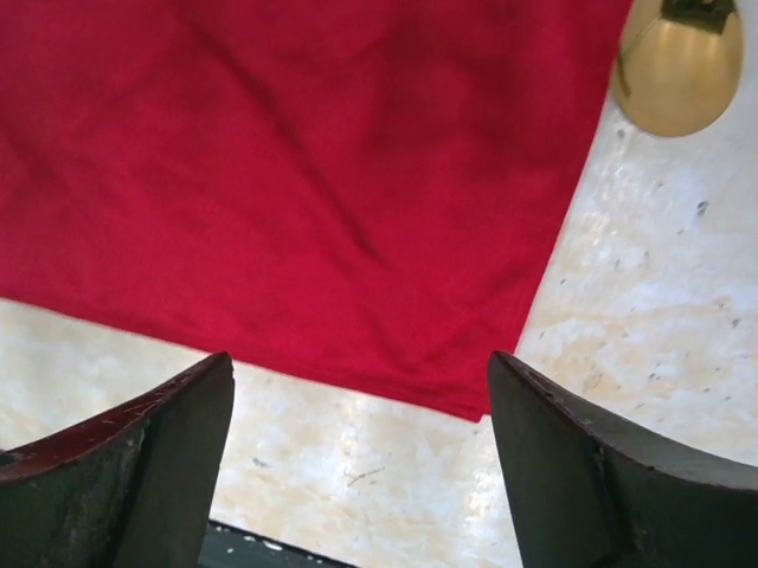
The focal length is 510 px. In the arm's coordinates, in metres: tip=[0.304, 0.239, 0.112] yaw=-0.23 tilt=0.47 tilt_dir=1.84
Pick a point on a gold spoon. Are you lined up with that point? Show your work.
Gold spoon: at (674, 79)
Going straight down, the gripper lands at: (411, 243)
Gap right in the image ≈ 0.085 m
Gap up in the image ≈ 0.073 m
Image right, in the arm's axes = (cos(yaw), sin(yaw)) = (cos(-0.23), sin(-0.23)) = (0.974, -0.228)
Image up, in the arm's axes = (-sin(yaw), cos(yaw)) = (0.228, 0.974)
Move = gap right × image right + gap up × image up = 0.085 × (0.974, -0.228) + 0.073 × (0.228, 0.974) = (0.099, 0.052) m
Goal = tip + move = (0.304, 0.239) + (0.099, 0.052) = (0.403, 0.291) m
Length of the move = √(0.099² + 0.052²) = 0.112 m
Lined up (within 0.02 m)? 0.112 ≥ 0.02, so no
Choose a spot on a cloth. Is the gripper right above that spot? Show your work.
Cloth: at (256, 178)
Going straight down, the gripper lands at: (411, 243)
Gap right in the image ≈ -0.072 m
Gap up in the image ≈ 0.025 m
Image right, in the arm's axes = (cos(yaw), sin(yaw)) = (cos(-0.23), sin(-0.23)) = (0.974, -0.228)
Image up, in the arm's axes = (-sin(yaw), cos(yaw)) = (0.228, 0.974)
Move = gap right × image right + gap up × image up = -0.072 × (0.974, -0.228) + 0.025 × (0.228, 0.974) = (-0.064, 0.041) m
Goal = tip + move = (0.304, 0.239) + (-0.064, 0.041) = (0.240, 0.280) m
Length of the move = √((-0.064)² + 0.041²) = 0.076 m
Lined up (within 0.02 m)? 0.076 ≥ 0.02, so no
